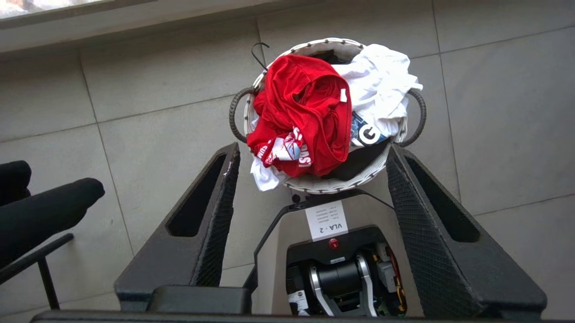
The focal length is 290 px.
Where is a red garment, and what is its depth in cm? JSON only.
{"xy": [298, 103], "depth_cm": 61.3}
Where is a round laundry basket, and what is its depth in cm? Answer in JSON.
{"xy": [308, 183], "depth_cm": 72.2}
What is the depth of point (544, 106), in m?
1.052
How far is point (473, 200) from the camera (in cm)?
110.0
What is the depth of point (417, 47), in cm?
102.7
